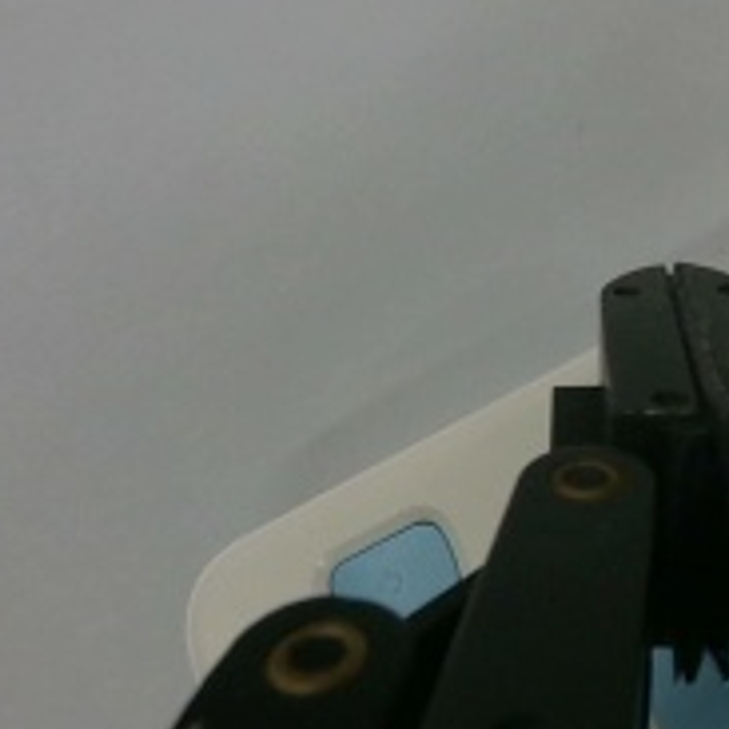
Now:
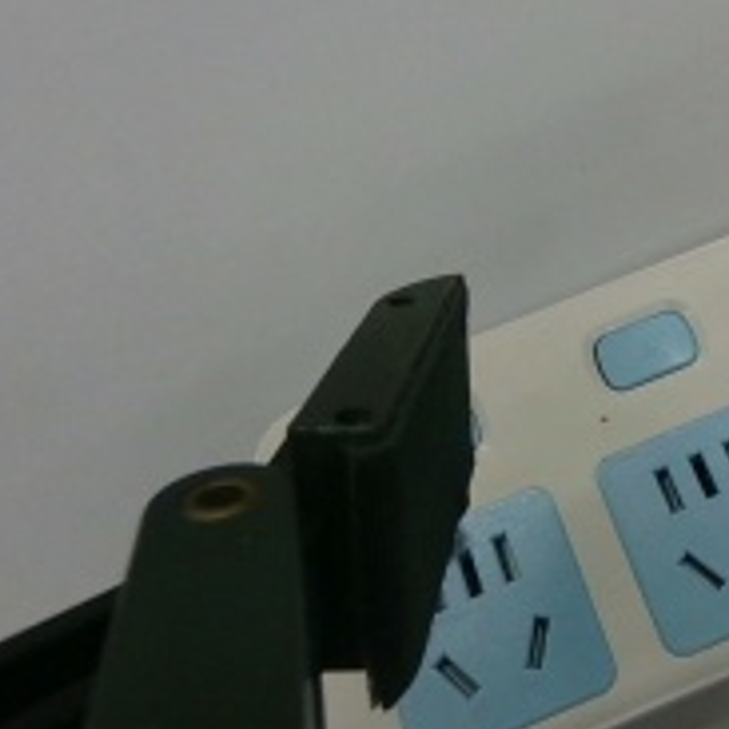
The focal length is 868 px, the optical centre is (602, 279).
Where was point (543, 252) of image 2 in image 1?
[543, 246]
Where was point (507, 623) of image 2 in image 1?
out of view
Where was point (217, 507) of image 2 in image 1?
on the gripper
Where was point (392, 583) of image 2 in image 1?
on the gripper
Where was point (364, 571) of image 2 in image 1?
on the gripper
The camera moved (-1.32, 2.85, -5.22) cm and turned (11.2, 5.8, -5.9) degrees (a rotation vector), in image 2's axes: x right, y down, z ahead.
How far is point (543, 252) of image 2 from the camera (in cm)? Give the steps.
Same point in image 1: (543, 246)
Lens distortion: small
Without the rotation = (543, 246) rotated by (-11.2, -5.8, 5.9) degrees = (447, 407)
Parallax in y = 407 - 252 = 155 px
Pixels from centre = 407 - 279 = 128 px
Depth = (focal length * move down - pixels from centre * move ahead) / parallax = (868 * 2.85 - 128 * (-5.22)) / 155 = (2473.8 - (-668.16)) / 155 = 3141.96 / 155 = 20.3 cm
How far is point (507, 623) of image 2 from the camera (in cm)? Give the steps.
Same point in image 1: out of view, so can't triangulate
Depth ≈ 14.0 cm
